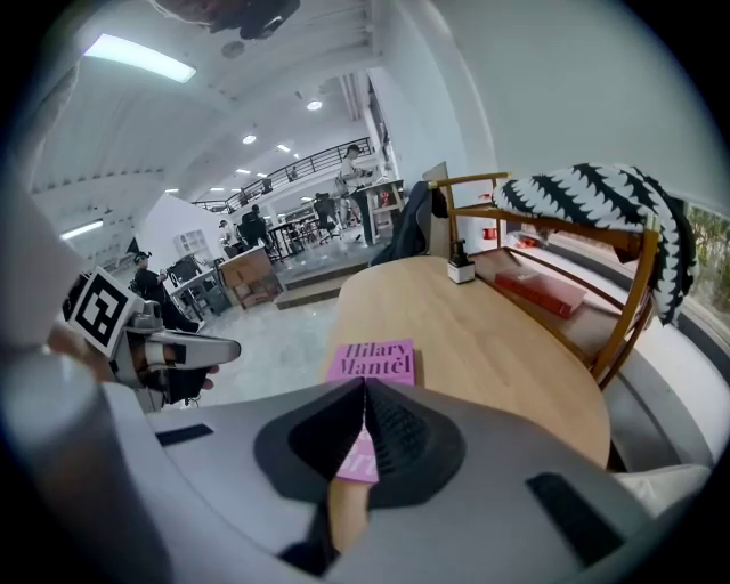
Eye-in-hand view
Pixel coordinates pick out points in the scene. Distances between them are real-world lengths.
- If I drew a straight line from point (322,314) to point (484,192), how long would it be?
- 156.3 centimetres
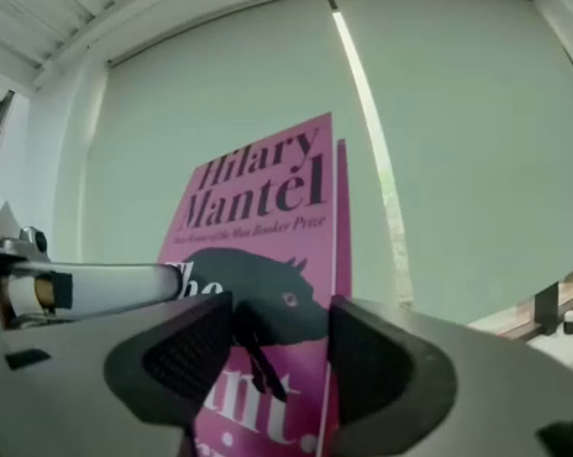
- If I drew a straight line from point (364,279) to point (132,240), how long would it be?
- 111.7 centimetres
